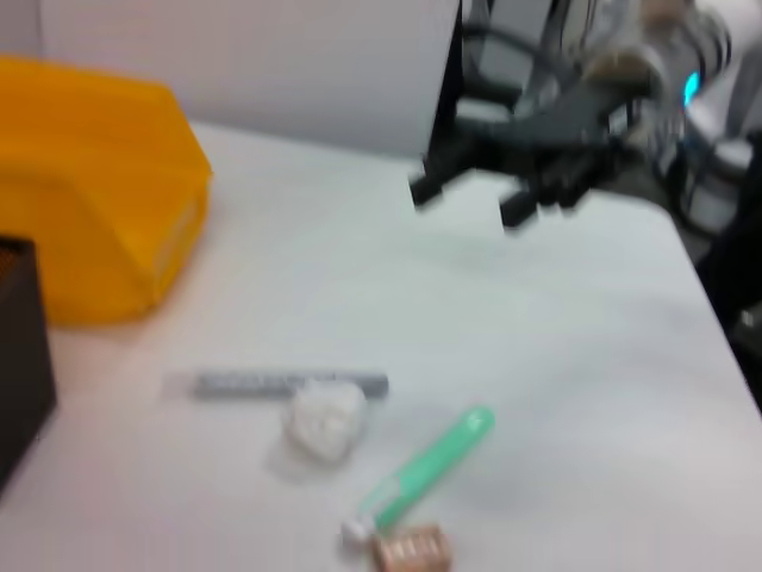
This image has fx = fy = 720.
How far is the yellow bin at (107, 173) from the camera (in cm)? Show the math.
True size ≈ 16.7 cm
Edges: (105, 76), (105, 322)
Size in pixels = 322 - 76 = 246 px
Depth = focal length × true size / size in pixels = 720 × 16.7 / 246 = 48.9 cm
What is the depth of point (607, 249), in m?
0.633
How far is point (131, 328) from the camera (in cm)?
45.8
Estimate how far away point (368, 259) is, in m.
0.565
